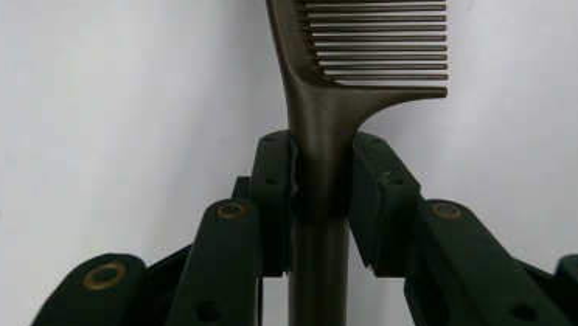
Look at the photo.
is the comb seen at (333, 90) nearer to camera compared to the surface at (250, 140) Yes.
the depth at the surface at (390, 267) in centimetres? 8.0
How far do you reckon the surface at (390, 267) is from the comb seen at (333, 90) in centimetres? 4.8
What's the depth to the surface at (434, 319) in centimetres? 6.6
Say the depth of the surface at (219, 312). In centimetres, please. 5.0
